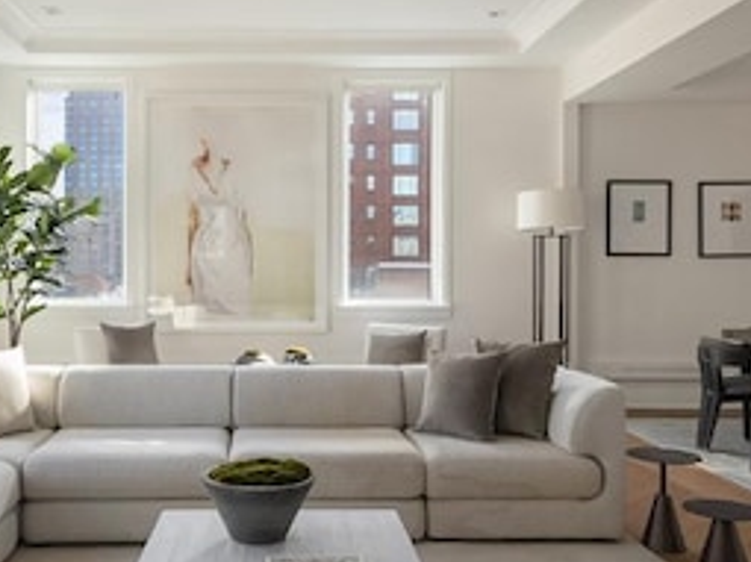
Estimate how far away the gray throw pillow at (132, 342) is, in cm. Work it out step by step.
Edge pixels: (103, 342), (157, 342)
True span ~ 31.3 cm
Span in pixels = 157 - 103 = 54 px
Focal length ~ 950 px
Depth = focal length * true span / span in pixels = 950 * 31.3 / 54 = 550.6 cm
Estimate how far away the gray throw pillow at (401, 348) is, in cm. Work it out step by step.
Edge pixels: (365, 345), (429, 346)
True span ~ 35.9 cm
Span in pixels = sqrt((429 - 365)**2 + (346 - 345)**2) = 64 px
Depth = focal length * true span / span in pixels = 950 * 35.9 / 64 = 532.9 cm
